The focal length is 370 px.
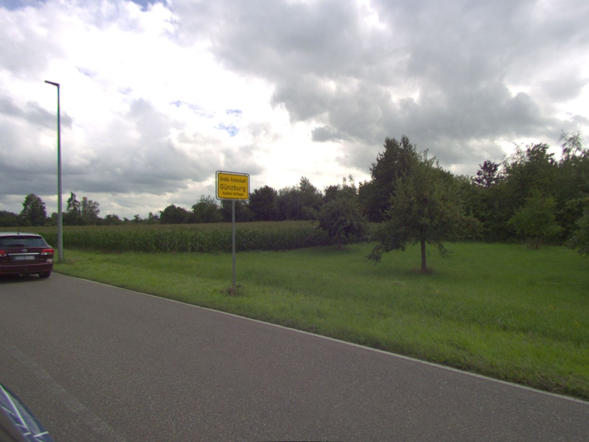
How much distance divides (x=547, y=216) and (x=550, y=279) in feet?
59.2

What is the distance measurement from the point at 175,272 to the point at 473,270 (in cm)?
1402

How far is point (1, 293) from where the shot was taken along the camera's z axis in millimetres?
9128

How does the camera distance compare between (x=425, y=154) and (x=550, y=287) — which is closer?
(x=550, y=287)

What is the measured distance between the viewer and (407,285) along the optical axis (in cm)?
1165

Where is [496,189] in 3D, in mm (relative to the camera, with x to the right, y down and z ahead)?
(25506, -3834, 45754)

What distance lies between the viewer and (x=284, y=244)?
106 feet

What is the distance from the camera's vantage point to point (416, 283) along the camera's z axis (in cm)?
1258

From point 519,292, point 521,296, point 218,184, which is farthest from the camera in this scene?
point 519,292

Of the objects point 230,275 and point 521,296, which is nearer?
point 521,296

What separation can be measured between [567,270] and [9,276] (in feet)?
73.3

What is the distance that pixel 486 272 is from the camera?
17.5m

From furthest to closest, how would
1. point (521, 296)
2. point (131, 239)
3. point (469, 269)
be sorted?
point (131, 239) > point (469, 269) > point (521, 296)

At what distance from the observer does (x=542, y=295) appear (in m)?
10.3

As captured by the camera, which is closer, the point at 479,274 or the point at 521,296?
the point at 521,296

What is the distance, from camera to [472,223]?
14842 millimetres

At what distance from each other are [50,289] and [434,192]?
13.8 metres

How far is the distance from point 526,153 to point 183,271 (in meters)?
44.2

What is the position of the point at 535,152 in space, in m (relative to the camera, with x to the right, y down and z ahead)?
(28.92, -7.95, 43.30)

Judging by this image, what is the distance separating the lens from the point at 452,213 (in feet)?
48.2

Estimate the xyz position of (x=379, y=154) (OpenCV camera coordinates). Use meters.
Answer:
(12.75, -9.66, 54.47)

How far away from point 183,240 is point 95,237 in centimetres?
954

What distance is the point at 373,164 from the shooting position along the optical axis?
2267 inches
